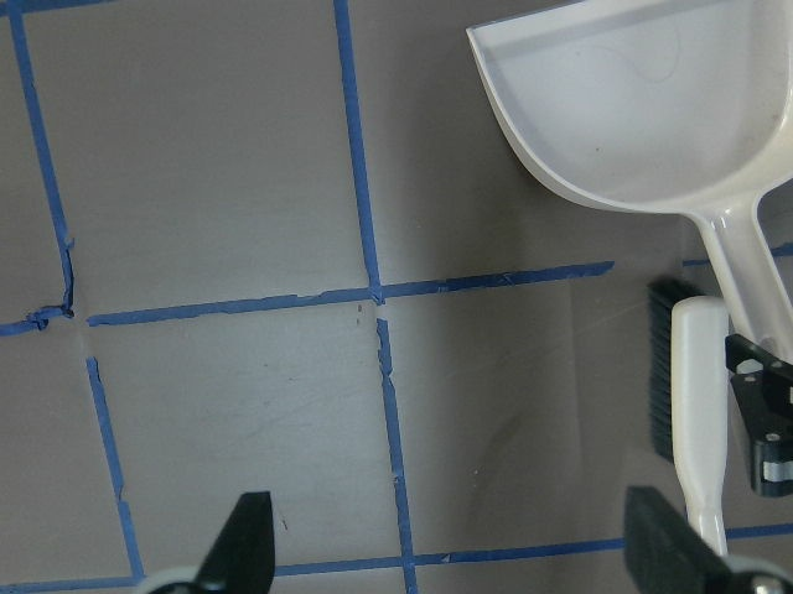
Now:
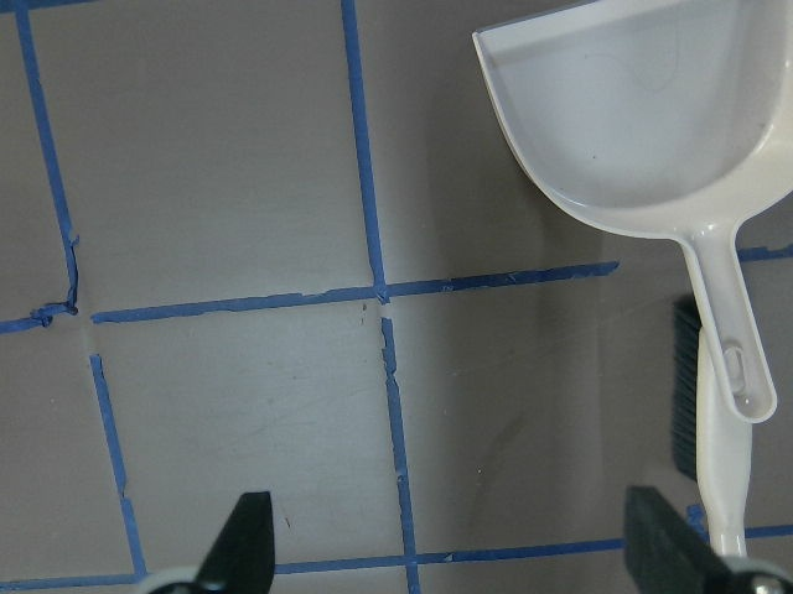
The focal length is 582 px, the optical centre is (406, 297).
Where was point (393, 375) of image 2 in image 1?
[389, 376]
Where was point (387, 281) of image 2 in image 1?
[382, 282]
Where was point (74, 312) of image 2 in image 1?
[70, 315]
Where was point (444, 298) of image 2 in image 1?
[439, 299]
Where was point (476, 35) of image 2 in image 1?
[471, 31]
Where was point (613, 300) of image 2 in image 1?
[609, 299]
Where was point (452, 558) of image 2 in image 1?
[450, 559]
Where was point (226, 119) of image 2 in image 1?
[220, 121]
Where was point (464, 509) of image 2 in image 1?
[461, 510]
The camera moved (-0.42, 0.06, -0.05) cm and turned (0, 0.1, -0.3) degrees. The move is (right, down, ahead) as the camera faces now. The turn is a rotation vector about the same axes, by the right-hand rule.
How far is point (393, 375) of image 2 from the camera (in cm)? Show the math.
Same point in image 1: (389, 376)
Lens distortion: small
Without the rotation = (389, 376) rotated by (0, -0.1, 0.3) degrees = (388, 376)
Disparity in x = 388 - 393 = -5 px, too small to triangulate
Depth by eye ≈ 47.3 cm
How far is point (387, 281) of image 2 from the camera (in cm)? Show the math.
Same point in image 1: (382, 282)
Lens distortion: small
Without the rotation = (382, 282) rotated by (0, -0.1, 0.3) degrees = (381, 282)
Disparity in x = 381 - 387 = -6 px, too small to triangulate
Depth by eye ≈ 45.6 cm
